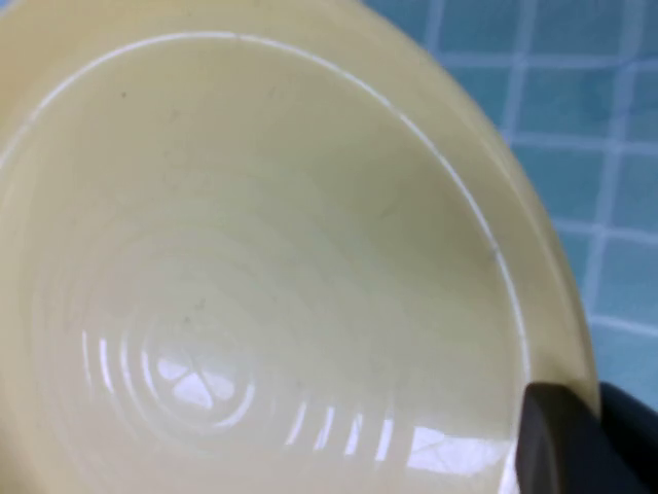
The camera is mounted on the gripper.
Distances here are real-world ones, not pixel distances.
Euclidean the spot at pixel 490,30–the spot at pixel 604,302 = 15 cm
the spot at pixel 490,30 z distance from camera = 32 cm
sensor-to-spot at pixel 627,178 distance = 28 cm
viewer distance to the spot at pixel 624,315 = 28 cm
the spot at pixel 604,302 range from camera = 28 cm
